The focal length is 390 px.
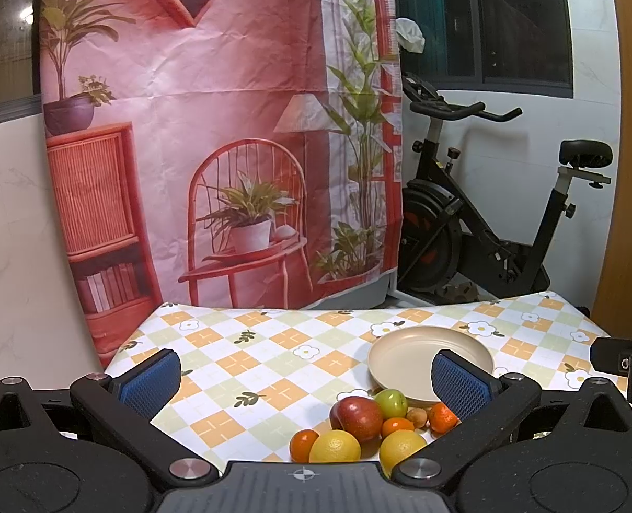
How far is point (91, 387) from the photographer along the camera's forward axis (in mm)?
84

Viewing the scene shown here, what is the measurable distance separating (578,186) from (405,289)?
3.007ft

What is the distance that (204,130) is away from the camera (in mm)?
966

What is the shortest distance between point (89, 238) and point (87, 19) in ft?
1.764

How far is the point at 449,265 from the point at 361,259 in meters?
0.401

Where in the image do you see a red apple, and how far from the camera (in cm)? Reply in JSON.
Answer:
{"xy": [358, 418], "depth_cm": 42.0}

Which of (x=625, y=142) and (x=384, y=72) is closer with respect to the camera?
(x=625, y=142)

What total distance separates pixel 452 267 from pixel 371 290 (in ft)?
1.196

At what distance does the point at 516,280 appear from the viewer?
1.360 meters

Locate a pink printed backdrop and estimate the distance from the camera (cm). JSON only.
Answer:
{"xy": [219, 117], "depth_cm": 98.6}

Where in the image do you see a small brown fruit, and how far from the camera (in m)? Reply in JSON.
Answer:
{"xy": [416, 415], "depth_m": 0.454}

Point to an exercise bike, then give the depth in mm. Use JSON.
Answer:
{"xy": [480, 222], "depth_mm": 1433}

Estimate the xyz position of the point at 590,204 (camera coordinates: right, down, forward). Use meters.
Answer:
(1.124, -0.215, 1.298)

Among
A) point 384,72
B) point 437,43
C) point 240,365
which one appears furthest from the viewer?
point 437,43

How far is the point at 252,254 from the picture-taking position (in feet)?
3.857

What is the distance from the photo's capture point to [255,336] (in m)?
0.691

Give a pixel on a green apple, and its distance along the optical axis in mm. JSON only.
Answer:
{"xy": [391, 402], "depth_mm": 458}

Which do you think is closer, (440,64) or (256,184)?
(256,184)

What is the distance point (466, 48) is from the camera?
5.372 feet

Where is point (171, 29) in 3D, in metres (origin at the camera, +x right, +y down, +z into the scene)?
(-0.360, -0.577, 0.821)

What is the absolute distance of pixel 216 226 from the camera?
1072 mm

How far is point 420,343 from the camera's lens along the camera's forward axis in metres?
0.631

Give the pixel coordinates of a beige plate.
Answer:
(423, 363)
